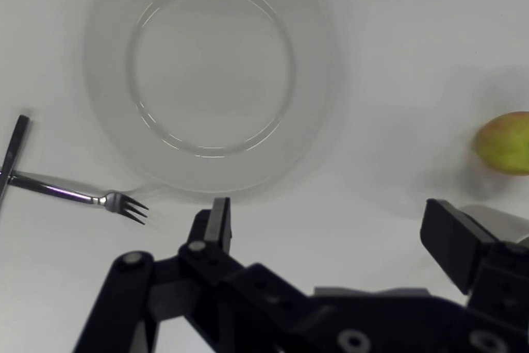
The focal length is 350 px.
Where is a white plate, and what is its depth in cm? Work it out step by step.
Pixel: (213, 172)
Opposite edges: (87, 88), (336, 88)
Apparent size = 336 - 87 = 249 px
True size ≈ 25.9 cm
Depth = focal length · true size / apparent size = 350 · 25.9 / 249 = 36.4 cm
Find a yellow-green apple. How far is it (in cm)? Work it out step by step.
Pixel: (518, 142)
Opposite edges: (517, 111), (517, 175)
Apparent size = 175 - 111 = 64 px
True size ≈ 6.6 cm
Depth = focal length · true size / apparent size = 350 · 6.6 / 64 = 36.1 cm
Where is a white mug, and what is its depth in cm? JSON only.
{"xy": [495, 221], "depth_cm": 38.1}
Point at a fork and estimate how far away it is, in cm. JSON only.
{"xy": [56, 190], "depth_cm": 40.5}
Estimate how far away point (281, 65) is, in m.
0.377
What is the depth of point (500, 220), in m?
0.376
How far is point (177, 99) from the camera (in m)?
0.383
